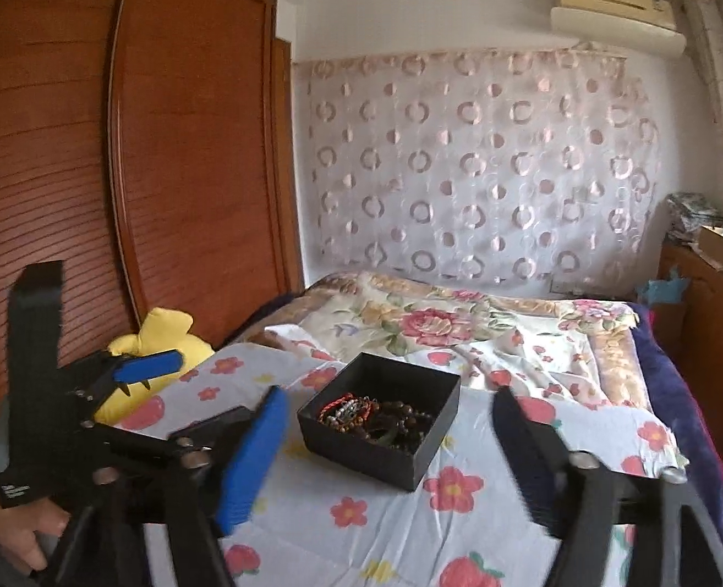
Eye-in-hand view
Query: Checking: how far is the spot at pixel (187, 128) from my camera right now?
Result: 89.1 cm.
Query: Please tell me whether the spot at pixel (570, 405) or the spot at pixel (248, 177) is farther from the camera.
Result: The spot at pixel (248, 177).
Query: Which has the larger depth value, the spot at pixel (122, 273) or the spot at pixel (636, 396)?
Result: The spot at pixel (122, 273).
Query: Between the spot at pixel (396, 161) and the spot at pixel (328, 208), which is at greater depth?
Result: The spot at pixel (328, 208).
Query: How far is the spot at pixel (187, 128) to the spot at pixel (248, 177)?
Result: 34.6 cm.
